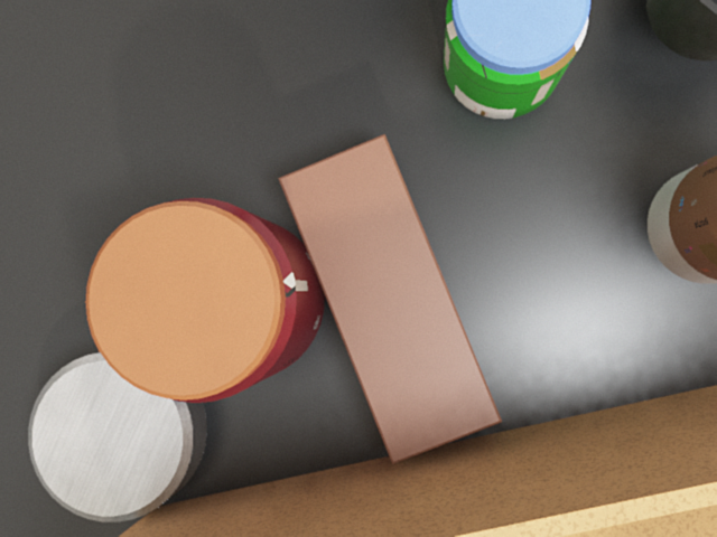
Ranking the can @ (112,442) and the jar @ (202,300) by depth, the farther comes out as the can.
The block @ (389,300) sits 39.8 centimeters from the camera.
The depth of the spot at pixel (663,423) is 37.1 centimeters.
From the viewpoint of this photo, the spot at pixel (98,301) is 33.8 centimeters away.
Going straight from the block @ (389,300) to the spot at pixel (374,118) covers 10.9 centimeters.
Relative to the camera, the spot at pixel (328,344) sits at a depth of 45.0 centimeters.
